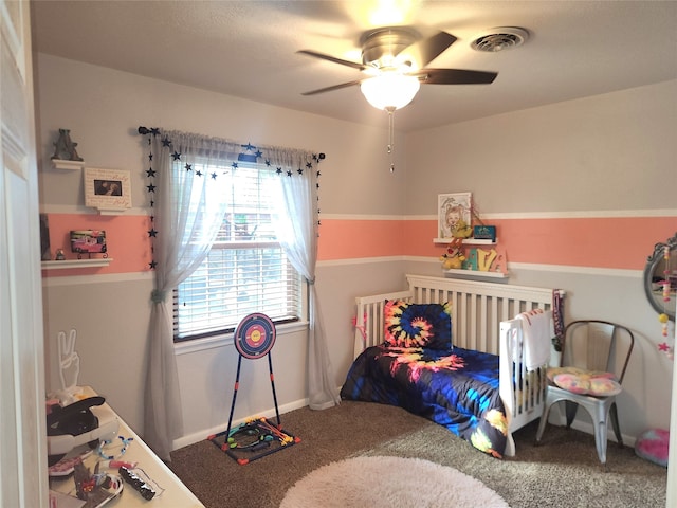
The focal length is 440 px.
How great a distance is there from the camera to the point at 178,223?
2.79 meters

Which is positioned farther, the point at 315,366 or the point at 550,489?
the point at 315,366

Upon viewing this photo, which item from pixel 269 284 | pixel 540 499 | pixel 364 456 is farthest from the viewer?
pixel 269 284

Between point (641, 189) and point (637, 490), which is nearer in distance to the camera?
point (637, 490)

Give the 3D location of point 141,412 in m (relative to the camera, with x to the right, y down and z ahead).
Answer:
(-1.24, 0.99, 2.73)

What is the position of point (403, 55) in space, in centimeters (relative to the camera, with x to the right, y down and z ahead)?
(31, -93, 205)

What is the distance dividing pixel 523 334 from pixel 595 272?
75cm

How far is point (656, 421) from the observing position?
287cm

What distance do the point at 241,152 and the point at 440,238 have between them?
6.39ft

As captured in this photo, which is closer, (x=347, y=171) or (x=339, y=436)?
(x=339, y=436)

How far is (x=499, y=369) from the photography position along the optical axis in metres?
3.02

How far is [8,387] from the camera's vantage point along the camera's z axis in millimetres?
414

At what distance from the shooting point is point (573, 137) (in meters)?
3.18

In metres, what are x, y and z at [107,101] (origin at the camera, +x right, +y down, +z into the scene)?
(-1.34, -0.89, 2.53)

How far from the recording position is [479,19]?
1900 millimetres

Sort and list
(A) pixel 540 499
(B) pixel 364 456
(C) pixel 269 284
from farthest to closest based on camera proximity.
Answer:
(C) pixel 269 284 > (B) pixel 364 456 > (A) pixel 540 499

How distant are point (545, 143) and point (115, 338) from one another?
330 cm

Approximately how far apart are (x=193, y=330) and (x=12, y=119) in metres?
2.77

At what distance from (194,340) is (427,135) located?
108 inches

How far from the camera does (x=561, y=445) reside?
117 inches

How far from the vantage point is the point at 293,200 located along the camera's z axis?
133 inches

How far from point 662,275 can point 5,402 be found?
11.1 ft

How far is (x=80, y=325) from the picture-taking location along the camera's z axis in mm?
2479
